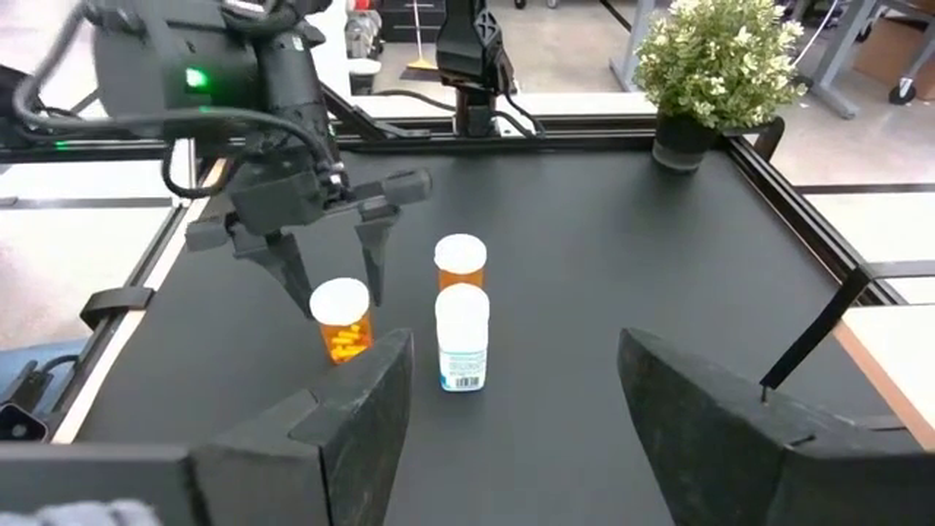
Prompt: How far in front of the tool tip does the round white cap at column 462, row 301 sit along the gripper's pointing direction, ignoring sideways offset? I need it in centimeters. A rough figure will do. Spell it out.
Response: twenty-two centimetres

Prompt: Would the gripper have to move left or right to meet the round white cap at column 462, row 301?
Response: left

